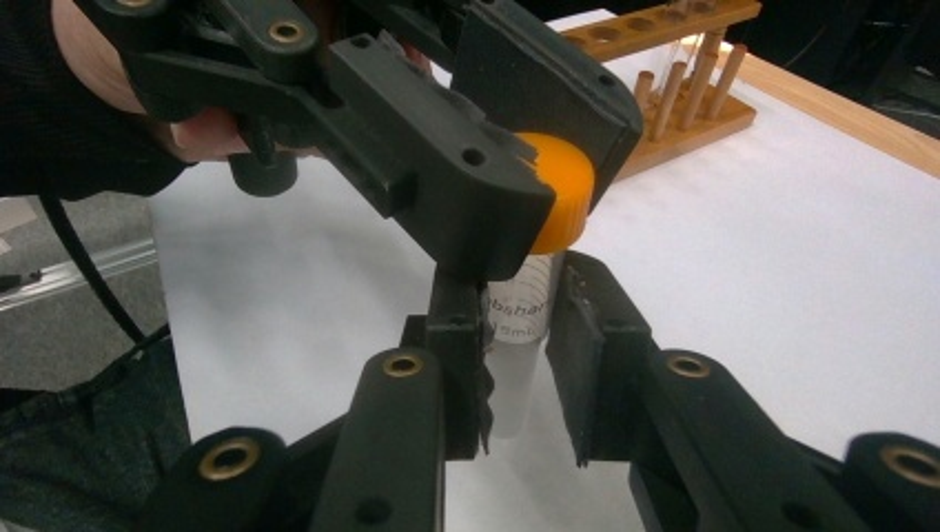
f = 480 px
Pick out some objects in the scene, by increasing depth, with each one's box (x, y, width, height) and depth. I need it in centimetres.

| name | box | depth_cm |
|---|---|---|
| wooden peg | [650, 62, 37, 80] | 31.7 |
| wooden peg | [705, 44, 42, 76] | 33.6 |
| wooden peg | [678, 53, 40, 78] | 34.0 |
| wooden test tube rack | [563, 0, 197, 177] | 35.3 |

